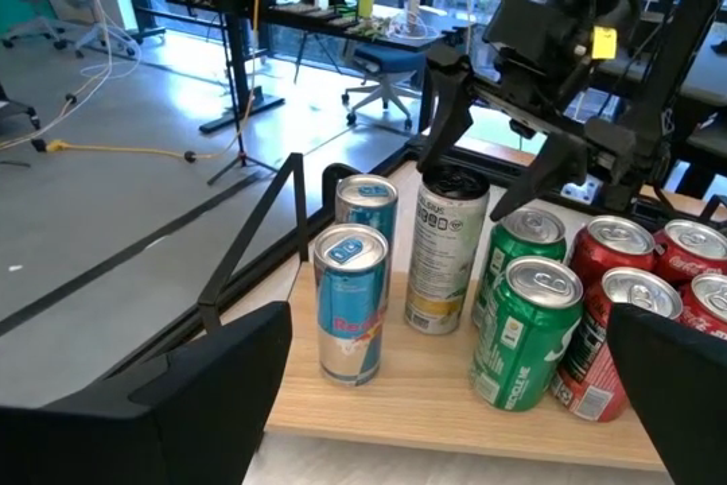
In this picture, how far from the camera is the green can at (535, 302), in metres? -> 0.291
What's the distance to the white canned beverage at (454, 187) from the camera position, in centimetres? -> 33.7
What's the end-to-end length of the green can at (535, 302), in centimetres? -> 12.5
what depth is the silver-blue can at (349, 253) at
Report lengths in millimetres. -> 297
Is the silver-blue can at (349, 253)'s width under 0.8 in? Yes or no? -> No.
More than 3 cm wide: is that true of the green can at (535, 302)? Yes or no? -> Yes.
